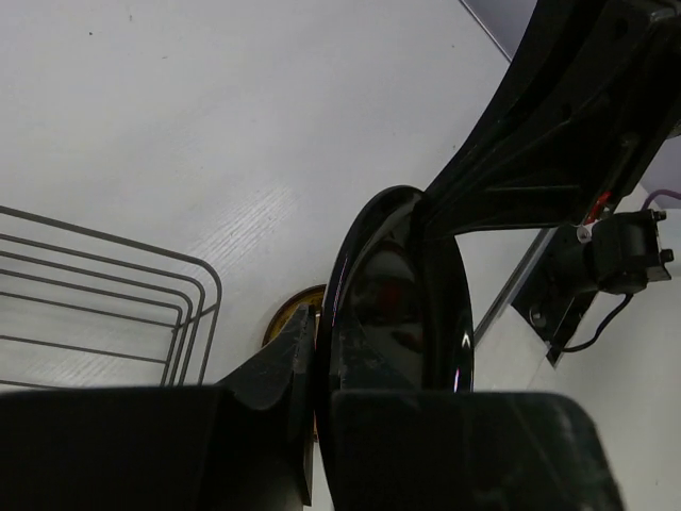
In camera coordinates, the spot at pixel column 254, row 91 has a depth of 45 cm.
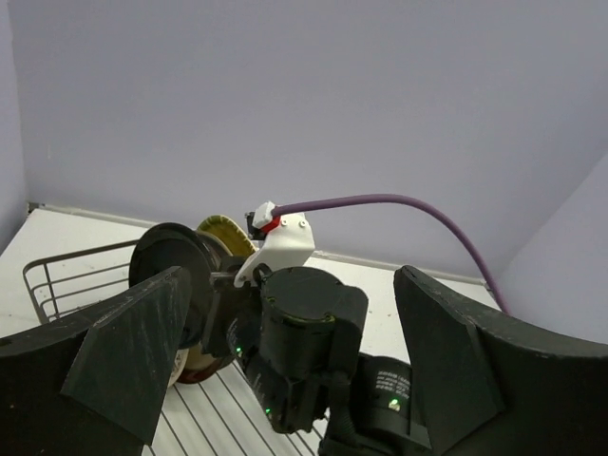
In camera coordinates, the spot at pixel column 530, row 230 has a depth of 99 cm.
